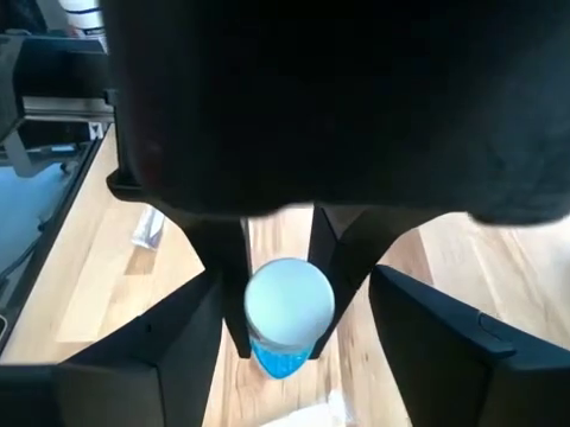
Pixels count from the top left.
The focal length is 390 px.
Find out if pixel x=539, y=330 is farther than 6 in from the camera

yes

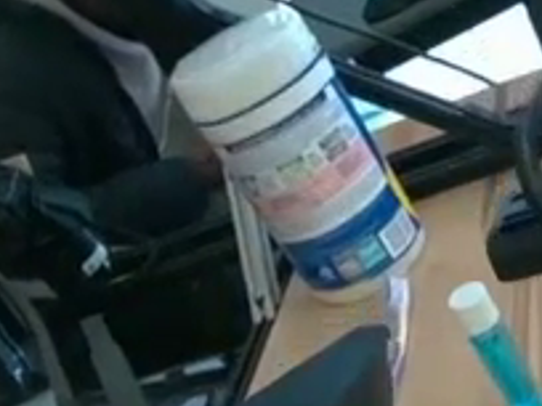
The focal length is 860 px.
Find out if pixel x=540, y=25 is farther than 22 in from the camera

no

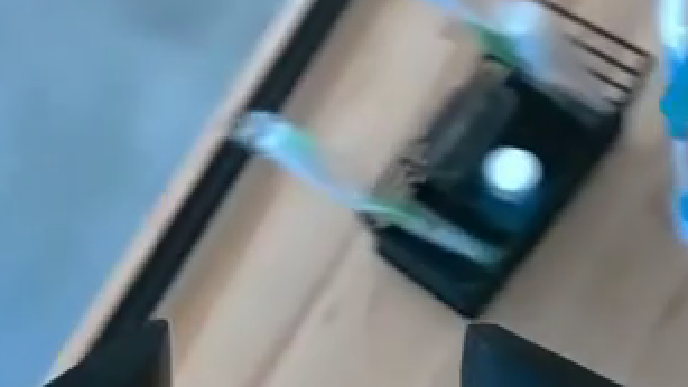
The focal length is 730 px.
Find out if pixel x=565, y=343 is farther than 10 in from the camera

yes

